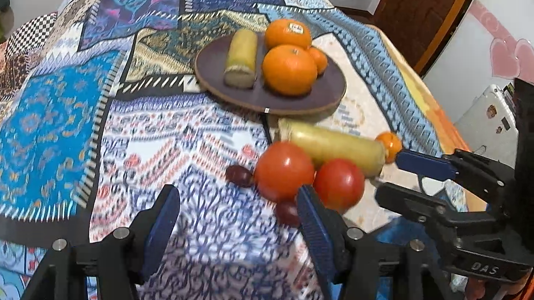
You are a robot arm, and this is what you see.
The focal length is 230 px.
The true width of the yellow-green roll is 0.04 metres.
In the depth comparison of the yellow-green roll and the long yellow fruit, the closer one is the long yellow fruit.
